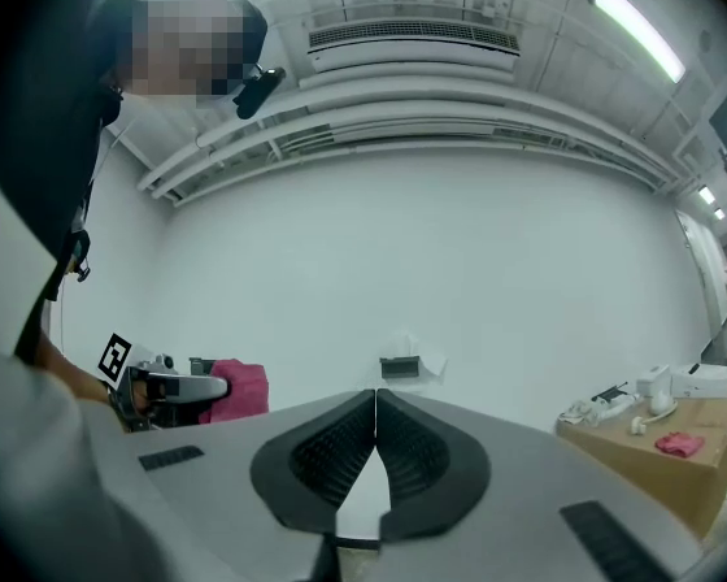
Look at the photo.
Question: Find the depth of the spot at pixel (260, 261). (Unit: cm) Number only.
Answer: 112.2

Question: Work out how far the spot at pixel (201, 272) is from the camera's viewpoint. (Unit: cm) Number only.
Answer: 121.3

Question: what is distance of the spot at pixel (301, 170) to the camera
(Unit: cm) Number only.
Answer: 129.3

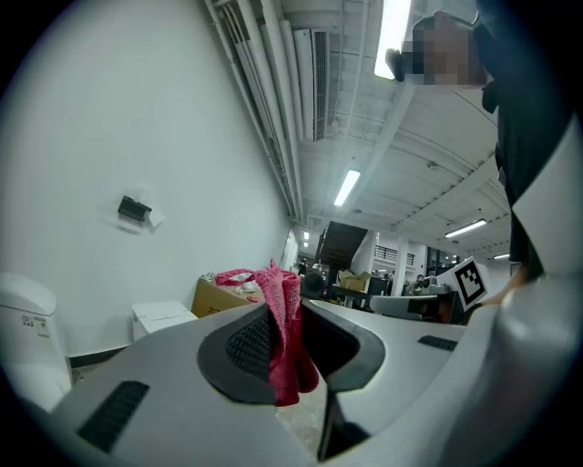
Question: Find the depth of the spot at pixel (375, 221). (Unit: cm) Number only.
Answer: 321.9

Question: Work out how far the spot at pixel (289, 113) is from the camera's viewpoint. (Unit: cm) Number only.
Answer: 114.7

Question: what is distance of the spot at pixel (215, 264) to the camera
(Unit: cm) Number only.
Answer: 136.1

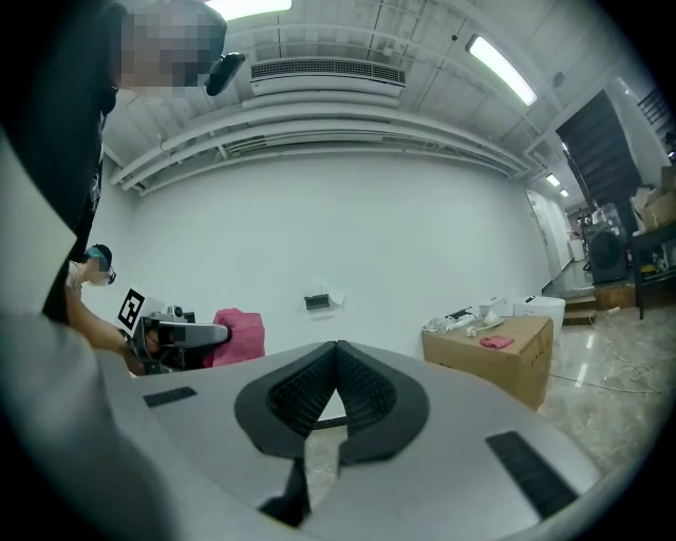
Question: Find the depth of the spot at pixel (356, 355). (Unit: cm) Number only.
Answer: 8.5

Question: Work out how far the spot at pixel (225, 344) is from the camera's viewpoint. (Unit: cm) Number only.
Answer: 16.5

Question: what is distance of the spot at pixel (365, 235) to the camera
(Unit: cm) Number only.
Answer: 125.4

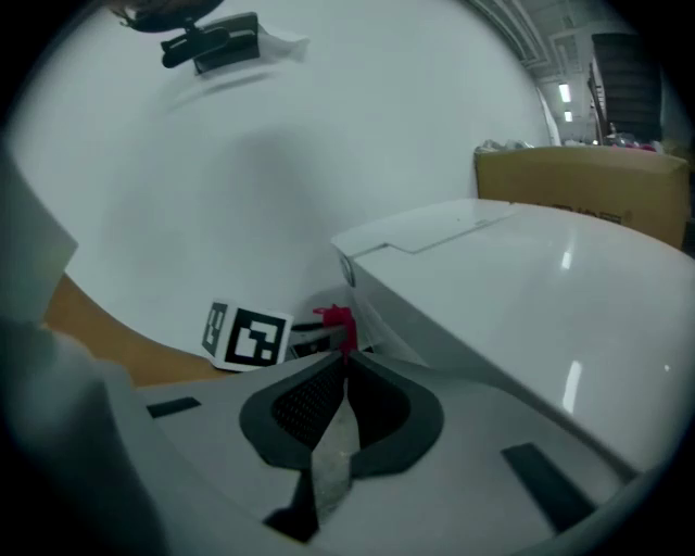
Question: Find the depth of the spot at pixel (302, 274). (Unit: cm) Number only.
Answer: 37.8

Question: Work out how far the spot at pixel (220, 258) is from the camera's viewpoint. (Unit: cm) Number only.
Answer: 29.7

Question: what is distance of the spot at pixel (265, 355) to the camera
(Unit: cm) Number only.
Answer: 14.9

